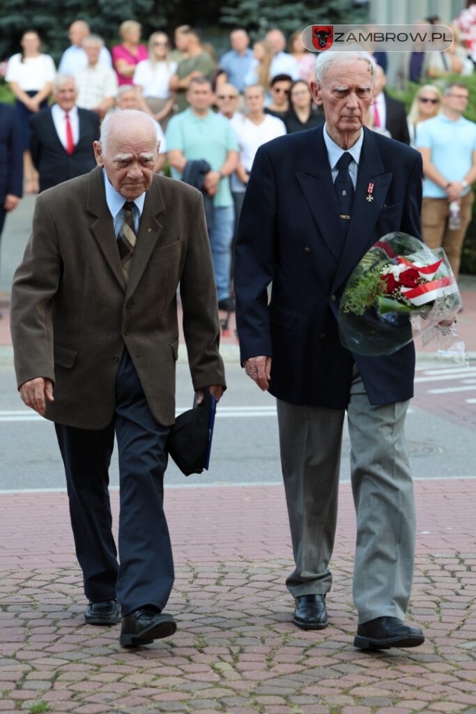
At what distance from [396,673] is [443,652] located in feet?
1.02

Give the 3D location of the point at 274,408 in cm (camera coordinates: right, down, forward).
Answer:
(27, 38, 1085)

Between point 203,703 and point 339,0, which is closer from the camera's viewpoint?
point 203,703

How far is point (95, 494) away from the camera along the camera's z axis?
5.52 metres

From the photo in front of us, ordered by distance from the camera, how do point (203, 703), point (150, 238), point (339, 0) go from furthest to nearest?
point (339, 0) > point (150, 238) > point (203, 703)

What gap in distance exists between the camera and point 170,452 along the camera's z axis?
5438 mm

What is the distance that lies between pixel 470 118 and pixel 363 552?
12625mm

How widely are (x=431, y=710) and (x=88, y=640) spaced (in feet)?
4.54

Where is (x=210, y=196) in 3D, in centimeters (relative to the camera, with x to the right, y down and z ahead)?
(-26, -154, 1410)

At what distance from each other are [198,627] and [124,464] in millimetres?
698

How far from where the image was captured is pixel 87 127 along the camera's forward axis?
48.1 ft

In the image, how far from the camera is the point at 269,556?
6539 millimetres

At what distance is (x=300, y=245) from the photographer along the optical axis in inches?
211

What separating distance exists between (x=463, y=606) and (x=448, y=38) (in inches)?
88.3

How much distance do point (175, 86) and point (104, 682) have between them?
1438 cm

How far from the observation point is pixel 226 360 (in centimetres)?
1277

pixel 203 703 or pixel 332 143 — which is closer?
pixel 203 703

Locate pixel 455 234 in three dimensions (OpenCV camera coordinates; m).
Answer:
(2.28, -1.28, 15.35)

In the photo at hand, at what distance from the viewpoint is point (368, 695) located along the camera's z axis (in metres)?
4.60

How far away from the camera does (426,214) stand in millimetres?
15180

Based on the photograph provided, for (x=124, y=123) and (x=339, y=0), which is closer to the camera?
(x=124, y=123)

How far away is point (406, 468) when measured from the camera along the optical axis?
5195 mm

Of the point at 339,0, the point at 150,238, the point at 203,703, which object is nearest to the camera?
the point at 203,703
